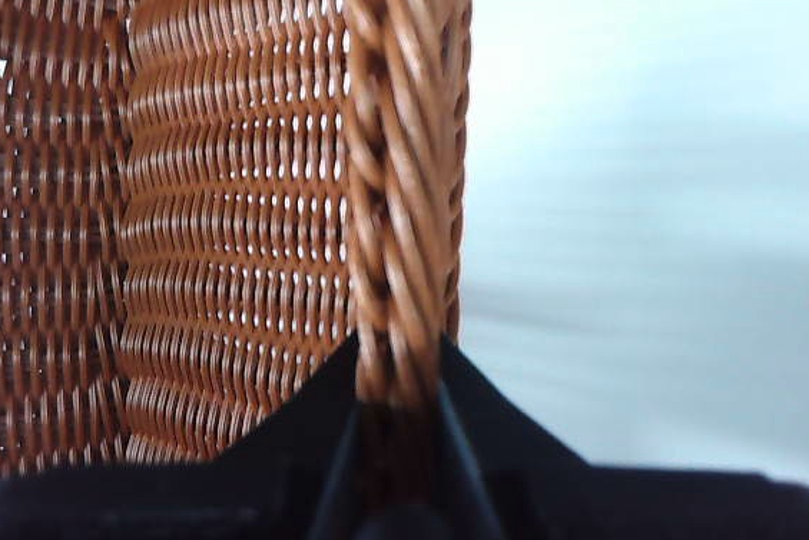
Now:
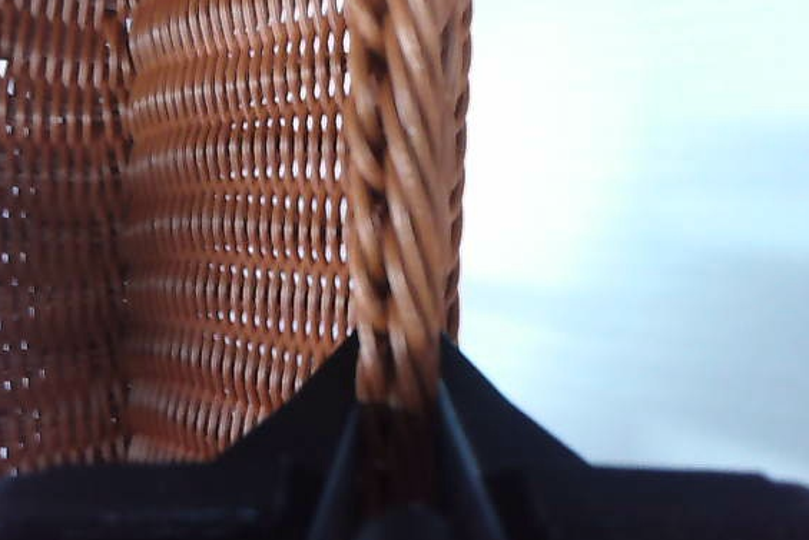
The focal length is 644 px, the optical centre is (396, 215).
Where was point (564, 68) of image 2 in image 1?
[543, 79]
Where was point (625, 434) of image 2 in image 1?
[606, 438]
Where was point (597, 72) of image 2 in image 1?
[575, 83]
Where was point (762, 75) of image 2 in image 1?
[733, 84]
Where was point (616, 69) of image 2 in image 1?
[592, 80]
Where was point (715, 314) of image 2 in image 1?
[691, 318]
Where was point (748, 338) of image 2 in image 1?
[723, 342]
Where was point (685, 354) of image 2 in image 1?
[662, 358]
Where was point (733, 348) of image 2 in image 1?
[709, 352]
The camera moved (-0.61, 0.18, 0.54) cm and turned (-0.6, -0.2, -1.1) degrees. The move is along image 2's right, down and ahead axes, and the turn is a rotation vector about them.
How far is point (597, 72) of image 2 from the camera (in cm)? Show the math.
Same point in image 1: (575, 83)
Lens distortion: small
With the camera's turn undone = (575, 83) rotated by (0.6, 0.2, 1.1) degrees = (580, 79)
Disparity in x = 580 - 597 = -17 px
Pixels from centre = 580 - 396 = 184 px
Depth = (focal length * move right - pixels from centre * move ahead) / disparity = (644 * (-0.61) - 184 * 0.54) / (-17) = (-392.84 - 99.36) / (-17) = -492.2 / (-17) = 29.0 cm
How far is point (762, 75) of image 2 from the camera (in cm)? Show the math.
Same point in image 1: (733, 84)
Lens distortion: small
With the camera's turn undone = (733, 84) rotated by (0.6, 0.2, 1.1) degrees = (739, 83)
Disparity in x = 739 - 762 = -23 px
Pixels from centre = 739 - 396 = 343 px
Depth = (focal length * move right - pixels from centre * move ahead) / disparity = (644 * (-0.61) - 343 * 0.54) / (-23) = (-392.84 - 185.22) / (-23) = -578.06 / (-23) = 25.1 cm
